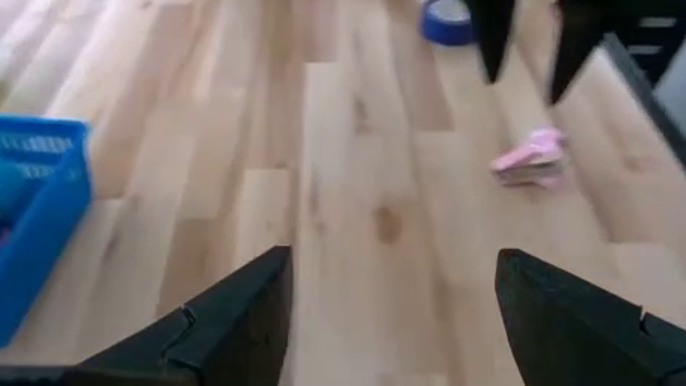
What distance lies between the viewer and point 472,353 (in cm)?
30.0

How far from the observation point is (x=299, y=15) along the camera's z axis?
577mm

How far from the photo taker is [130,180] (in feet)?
1.293

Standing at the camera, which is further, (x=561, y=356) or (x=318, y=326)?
(x=318, y=326)

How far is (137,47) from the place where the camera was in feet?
1.716

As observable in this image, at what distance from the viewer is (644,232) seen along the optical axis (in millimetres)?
369

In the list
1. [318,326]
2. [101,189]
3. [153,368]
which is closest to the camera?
[153,368]

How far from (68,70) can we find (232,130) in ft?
0.651

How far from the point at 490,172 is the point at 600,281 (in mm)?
121

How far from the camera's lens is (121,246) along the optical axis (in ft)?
1.147

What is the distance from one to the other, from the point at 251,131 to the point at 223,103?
50 millimetres

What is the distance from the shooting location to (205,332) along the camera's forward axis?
0.068m

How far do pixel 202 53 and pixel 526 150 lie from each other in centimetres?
34.2

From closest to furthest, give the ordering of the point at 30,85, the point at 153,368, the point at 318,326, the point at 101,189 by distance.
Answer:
the point at 153,368
the point at 318,326
the point at 101,189
the point at 30,85

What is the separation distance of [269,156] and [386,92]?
140mm

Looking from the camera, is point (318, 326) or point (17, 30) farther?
point (17, 30)

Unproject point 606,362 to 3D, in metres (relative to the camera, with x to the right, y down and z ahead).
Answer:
(0.037, 0.024, 0.067)

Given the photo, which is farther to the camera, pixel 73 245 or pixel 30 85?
pixel 30 85

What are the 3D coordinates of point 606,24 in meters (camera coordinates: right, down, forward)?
(0.132, -0.084, 0.240)

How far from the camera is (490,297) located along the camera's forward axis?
32.7 cm

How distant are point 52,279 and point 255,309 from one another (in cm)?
31.2

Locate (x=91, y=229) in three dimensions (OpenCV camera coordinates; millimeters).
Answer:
(-184, 27, 360)

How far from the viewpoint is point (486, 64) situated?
13.08 inches
